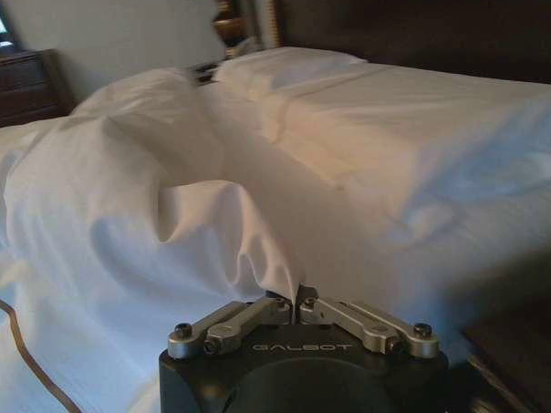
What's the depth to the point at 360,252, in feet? 1.6 ft
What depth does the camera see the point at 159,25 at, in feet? 11.0 ft
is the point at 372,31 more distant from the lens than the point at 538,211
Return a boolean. true
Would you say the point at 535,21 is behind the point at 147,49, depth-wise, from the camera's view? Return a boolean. false
